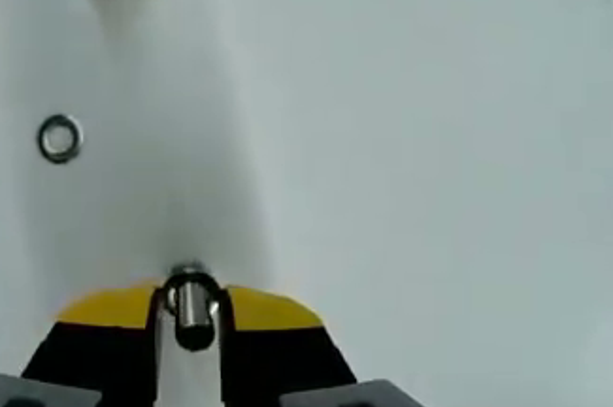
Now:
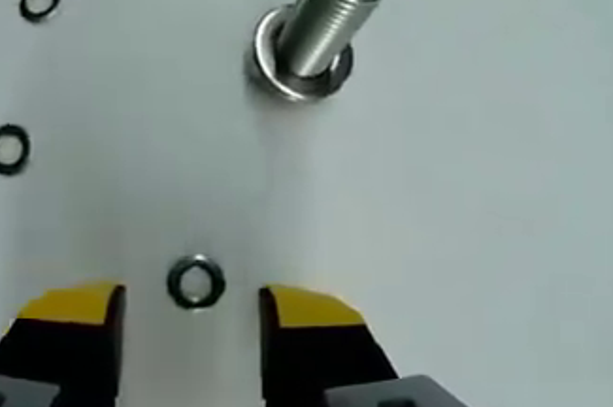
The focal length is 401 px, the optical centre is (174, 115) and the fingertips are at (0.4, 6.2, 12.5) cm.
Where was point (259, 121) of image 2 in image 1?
[96, 3]
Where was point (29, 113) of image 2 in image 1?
out of view
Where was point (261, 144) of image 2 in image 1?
[98, 19]
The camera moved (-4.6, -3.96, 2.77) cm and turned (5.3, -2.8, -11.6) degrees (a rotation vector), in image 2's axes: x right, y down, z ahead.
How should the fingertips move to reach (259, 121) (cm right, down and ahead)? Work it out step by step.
Same point in image 1: (96, 3)
Lens distortion: small
Without the rotation = (96, 3) rotated by (-5.3, 2.8, 11.6) degrees = (137, 32)
Shift in x = 137 - 259 = -122 px
Pixels from centre = 137 - 174 = -37 px
Depth = (focal length * move right - pixels from centre * move ahead) / shift = (401 * (-4.6) - (-37) * 2.77) / (-122) = (-1844.6 - (-102.49)) / (-122) = -1742.11 / (-122) = 14.3 cm
Right of the camera = (x - centre x) * depth / focal length = (259 - 174) * 14.3 / 401 = 3.0 cm
Down from the camera = (y - centre y) * depth / focal length = (121 - 115) * 14.3 / 401 = 0.2 cm
From the fingertips = (right, down, depth) - fingertips = (3.0, 0.2, 14.3) - (0.4, 6.2, 12.5) = (2.6, -6.0, 1.8) cm
Would closing now pinch that exact spot? no
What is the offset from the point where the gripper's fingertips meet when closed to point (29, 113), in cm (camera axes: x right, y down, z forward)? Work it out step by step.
Same point in image 1: out of view, so can't triangulate
Estimated depth ≈ 14.4 cm
Right of the camera ≈ -5.5 cm
Down from the camera ≈ -0.1 cm
From the fingertips = (right, down, depth) - fingertips = (-5.5, -0.1, 14.4) - (0.4, 6.2, 12.5) = (-5.9, -6.3, 1.9) cm
Would closing now pinch that exact spot? no
